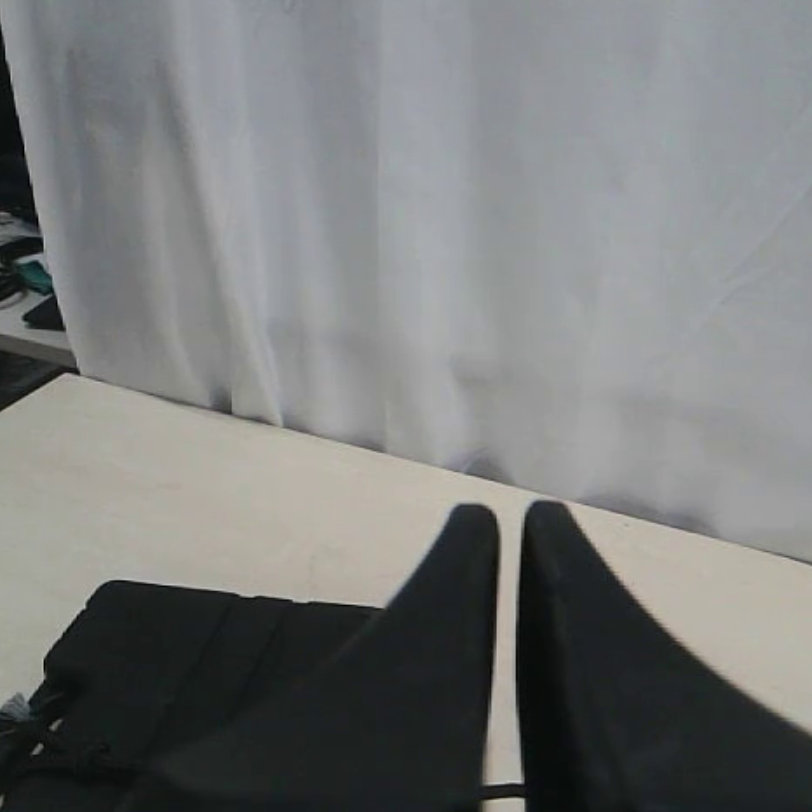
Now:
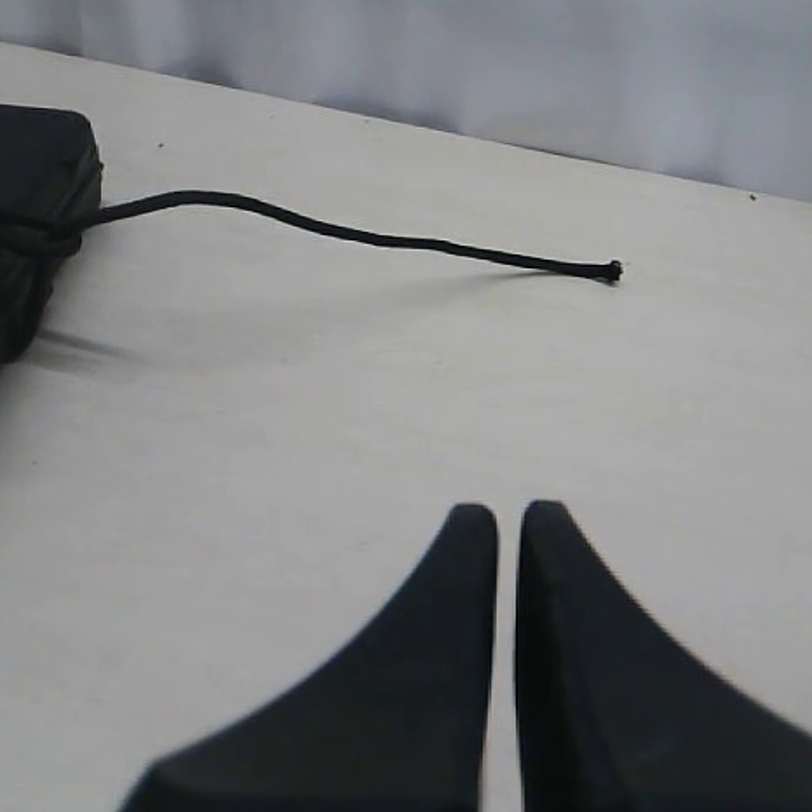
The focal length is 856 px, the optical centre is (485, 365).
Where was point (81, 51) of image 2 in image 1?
[384, 448]
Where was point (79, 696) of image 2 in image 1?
out of view
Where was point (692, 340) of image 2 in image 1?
out of view
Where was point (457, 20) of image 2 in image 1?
[715, 445]
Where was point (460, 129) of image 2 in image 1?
[721, 534]
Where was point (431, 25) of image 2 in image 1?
[690, 447]
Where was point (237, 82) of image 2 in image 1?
[510, 477]
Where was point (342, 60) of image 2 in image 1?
[605, 467]
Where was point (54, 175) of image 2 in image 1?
hidden
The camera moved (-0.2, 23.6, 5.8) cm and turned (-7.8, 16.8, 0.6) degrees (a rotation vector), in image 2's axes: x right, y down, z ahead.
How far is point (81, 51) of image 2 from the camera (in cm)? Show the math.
Same point in image 1: (384, 448)
Lens distortion: small
With the camera's turn undone = (384, 448) rotated by (7.8, -16.8, -0.6) degrees = (113, 335)
Parallax in y = 335 - 51 = 284 px
Pixels from centre = 335 - 365 = -30 px
Depth = (focal length * move down - pixels from centre * move ahead) / parallax = (856 * 23.6 - (-30) * 5.8) / 284 = (20201.6 - (-174)) / 284 = 20375.6 / 284 = 71.7 cm
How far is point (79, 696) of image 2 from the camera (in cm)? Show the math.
Same point in image 1: out of view, so can't triangulate
Estimated depth ~ 27.9 cm
